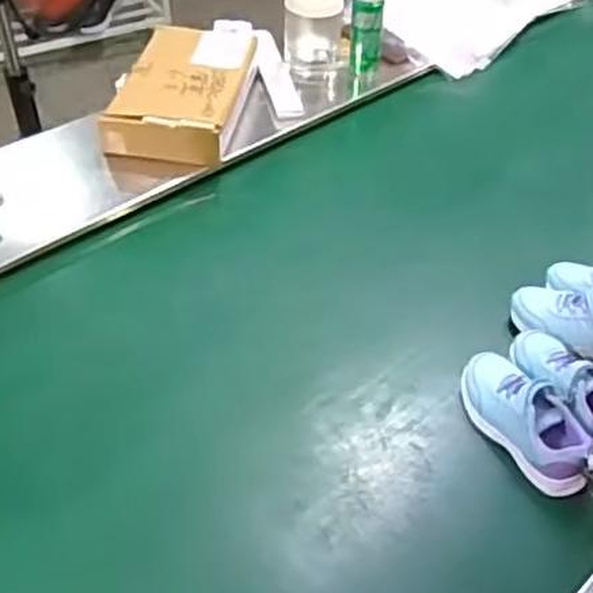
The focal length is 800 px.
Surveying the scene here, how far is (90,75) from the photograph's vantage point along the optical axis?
269.6 centimetres

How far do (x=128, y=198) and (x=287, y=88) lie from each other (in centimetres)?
35.4

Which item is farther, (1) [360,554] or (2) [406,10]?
(2) [406,10]

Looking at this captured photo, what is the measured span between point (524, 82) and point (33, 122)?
3.480 feet

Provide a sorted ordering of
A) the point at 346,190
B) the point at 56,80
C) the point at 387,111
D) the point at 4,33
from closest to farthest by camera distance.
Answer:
the point at 346,190
the point at 387,111
the point at 4,33
the point at 56,80

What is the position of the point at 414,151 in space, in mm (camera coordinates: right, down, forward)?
(203, -250, 1360)

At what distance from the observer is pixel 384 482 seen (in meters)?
0.879

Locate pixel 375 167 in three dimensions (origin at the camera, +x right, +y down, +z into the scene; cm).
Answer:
(13.2, -21.6, 132.5)

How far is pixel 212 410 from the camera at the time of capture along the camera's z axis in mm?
996

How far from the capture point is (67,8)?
1.719 meters

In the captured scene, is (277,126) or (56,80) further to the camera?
(56,80)

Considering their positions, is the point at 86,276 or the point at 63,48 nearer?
the point at 86,276

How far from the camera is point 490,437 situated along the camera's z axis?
36.25 inches

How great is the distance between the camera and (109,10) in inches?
106.00

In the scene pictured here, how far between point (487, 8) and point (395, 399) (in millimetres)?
974

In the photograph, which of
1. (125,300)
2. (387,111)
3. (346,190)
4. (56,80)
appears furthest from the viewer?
(56,80)

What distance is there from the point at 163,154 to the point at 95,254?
178mm

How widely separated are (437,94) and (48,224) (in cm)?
73.1

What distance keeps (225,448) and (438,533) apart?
0.267m

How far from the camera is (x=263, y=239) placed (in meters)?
1.196

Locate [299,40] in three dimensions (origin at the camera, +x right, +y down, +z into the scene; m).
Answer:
(0.005, -0.451, 1.396)

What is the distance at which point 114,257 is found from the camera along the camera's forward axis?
116.8 centimetres

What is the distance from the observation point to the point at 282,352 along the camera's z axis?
1.052 m
